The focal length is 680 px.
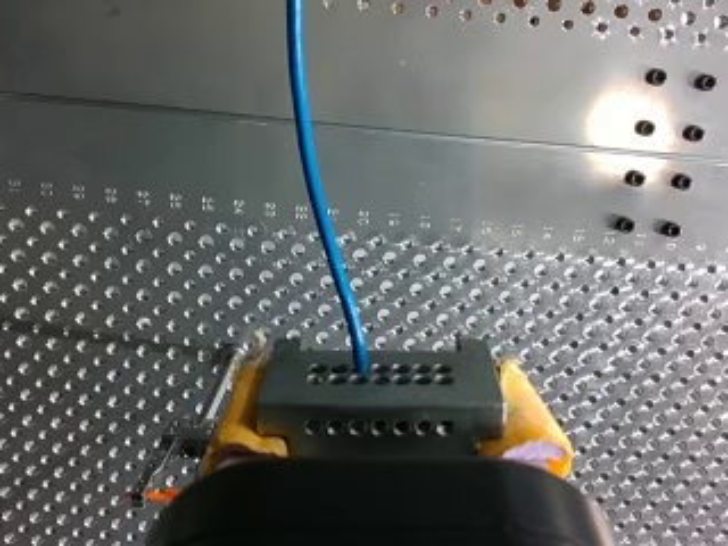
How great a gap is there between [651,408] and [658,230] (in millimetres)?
128

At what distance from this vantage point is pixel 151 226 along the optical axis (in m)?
0.442

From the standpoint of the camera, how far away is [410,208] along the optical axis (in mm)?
439

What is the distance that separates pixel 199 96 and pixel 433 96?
0.142 m

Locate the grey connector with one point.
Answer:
(378, 399)

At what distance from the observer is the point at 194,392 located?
478 mm

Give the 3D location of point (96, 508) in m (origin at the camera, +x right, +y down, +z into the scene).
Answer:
(-0.196, 0.173, 0.502)

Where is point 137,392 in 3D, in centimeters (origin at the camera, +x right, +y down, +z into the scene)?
(-15.7, 8.3, 47.5)

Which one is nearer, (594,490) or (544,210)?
(544,210)

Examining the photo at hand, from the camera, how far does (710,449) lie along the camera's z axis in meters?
0.490

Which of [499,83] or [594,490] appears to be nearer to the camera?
[499,83]

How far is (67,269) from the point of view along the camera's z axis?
45.0cm

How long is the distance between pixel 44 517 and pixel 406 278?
0.321 meters

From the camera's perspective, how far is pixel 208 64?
1.358ft

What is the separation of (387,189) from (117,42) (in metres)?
0.183

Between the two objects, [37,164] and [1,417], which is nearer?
[37,164]

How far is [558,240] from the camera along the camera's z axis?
445 mm

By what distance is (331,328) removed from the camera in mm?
462
